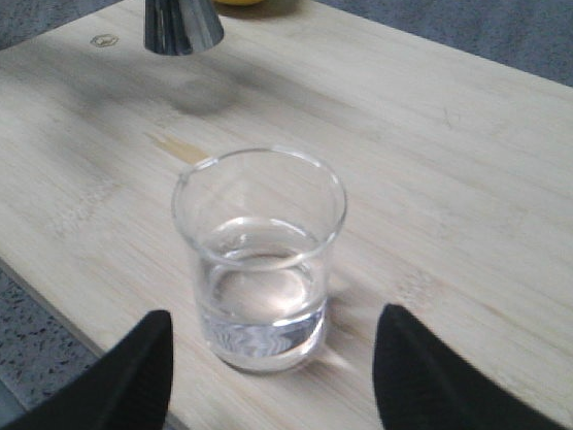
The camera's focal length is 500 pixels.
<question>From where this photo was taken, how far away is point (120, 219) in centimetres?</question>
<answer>Roughly 21.5 cm from the viewpoint.</answer>
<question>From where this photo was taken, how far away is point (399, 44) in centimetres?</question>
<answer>Roughly 32.9 cm from the viewpoint.</answer>
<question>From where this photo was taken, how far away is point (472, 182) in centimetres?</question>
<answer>Roughly 23.6 cm from the viewpoint.</answer>
